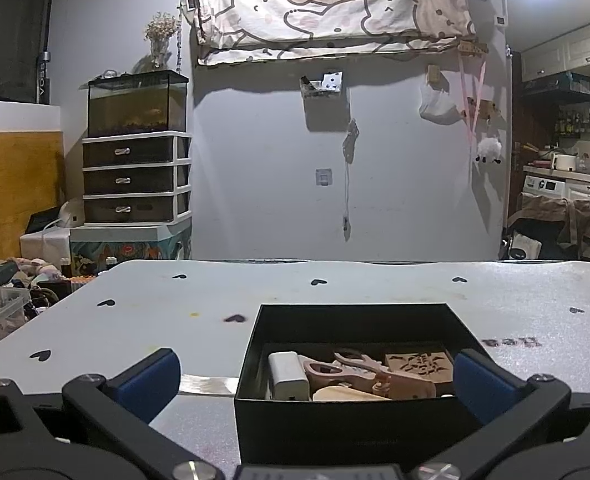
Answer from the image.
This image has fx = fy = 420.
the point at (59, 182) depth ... 141 centimetres
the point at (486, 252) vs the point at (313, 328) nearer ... The point at (313, 328)
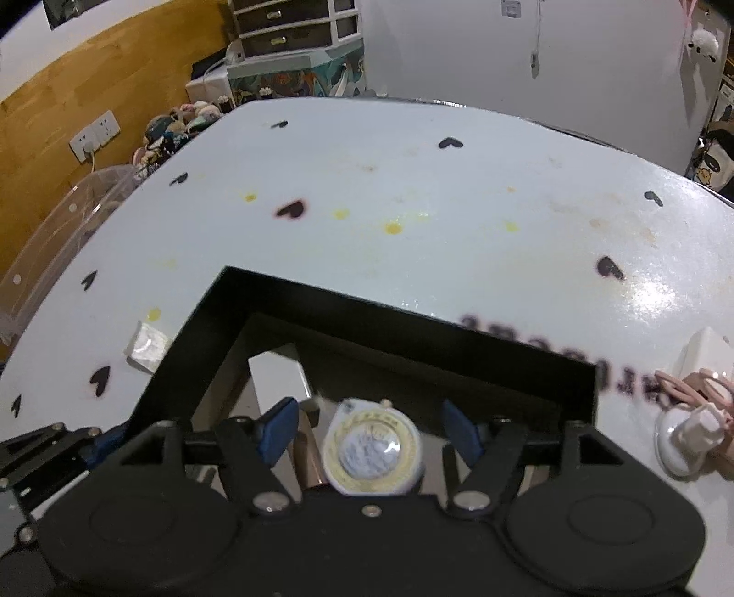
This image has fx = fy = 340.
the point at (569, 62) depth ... 64 centimetres
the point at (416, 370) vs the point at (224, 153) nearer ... The point at (416, 370)
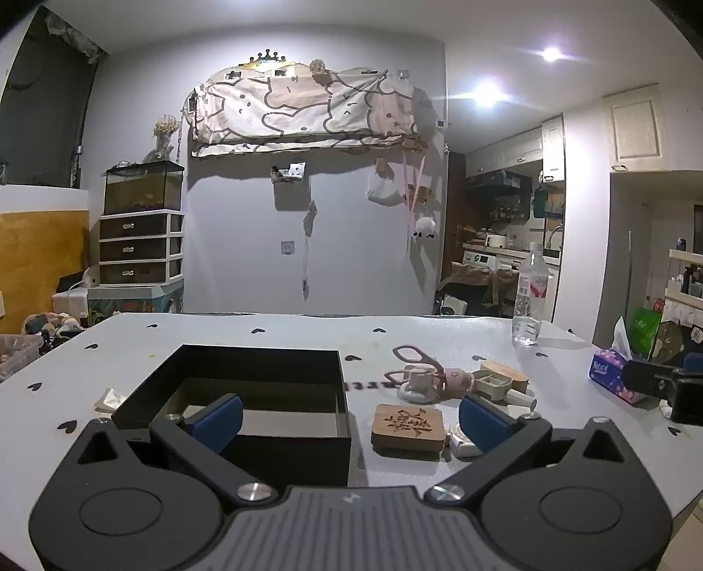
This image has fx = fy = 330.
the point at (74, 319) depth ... 90 centimetres
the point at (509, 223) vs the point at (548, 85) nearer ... The point at (548, 85)
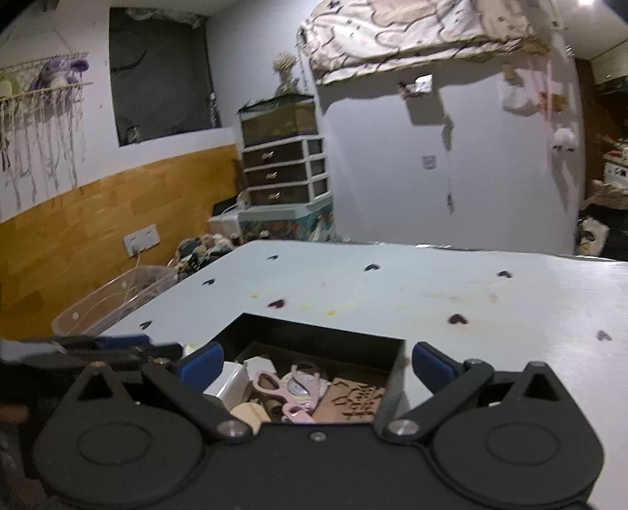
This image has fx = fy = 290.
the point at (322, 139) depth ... 123 centimetres
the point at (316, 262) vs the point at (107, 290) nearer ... The point at (316, 262)
